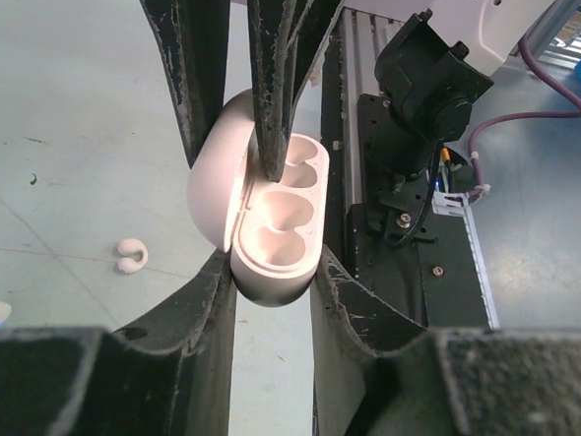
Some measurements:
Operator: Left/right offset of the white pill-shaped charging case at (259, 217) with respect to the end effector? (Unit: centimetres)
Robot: left 0.5
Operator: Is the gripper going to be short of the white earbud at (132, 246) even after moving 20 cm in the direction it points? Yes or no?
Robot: No
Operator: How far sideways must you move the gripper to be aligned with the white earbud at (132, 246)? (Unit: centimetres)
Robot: left 11.8
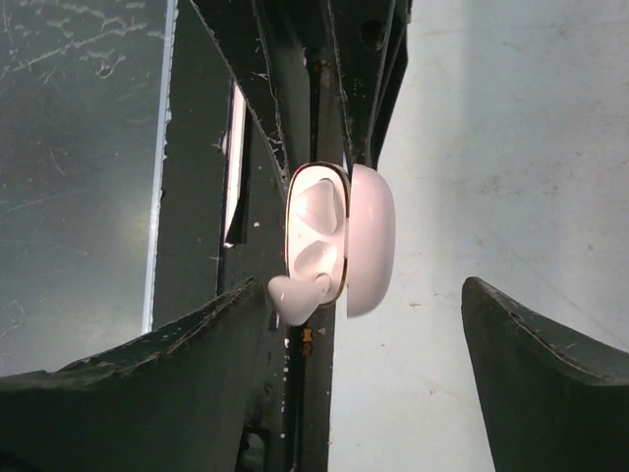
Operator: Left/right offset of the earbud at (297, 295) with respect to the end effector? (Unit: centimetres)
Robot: left 2.1
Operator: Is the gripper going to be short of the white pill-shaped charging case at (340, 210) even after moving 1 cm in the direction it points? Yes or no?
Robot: Yes
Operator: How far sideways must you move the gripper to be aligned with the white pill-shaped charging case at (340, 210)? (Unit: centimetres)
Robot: left 0.7
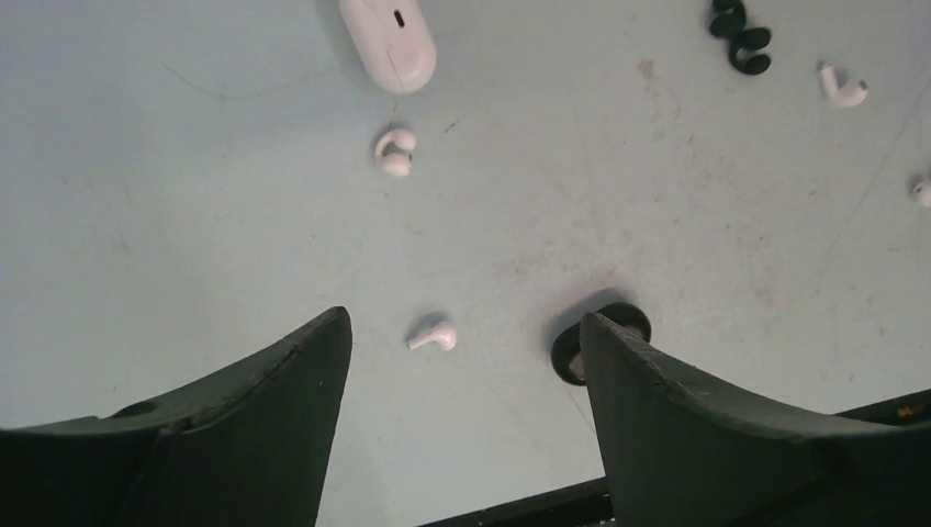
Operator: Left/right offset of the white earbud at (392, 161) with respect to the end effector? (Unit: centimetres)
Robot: left 4.1
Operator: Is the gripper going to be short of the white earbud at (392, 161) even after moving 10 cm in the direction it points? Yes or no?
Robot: Yes
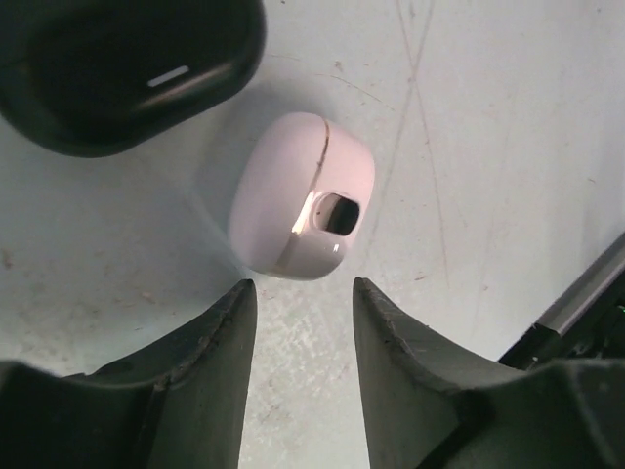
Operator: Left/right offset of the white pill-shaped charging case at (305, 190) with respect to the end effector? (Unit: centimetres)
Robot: right 0.3
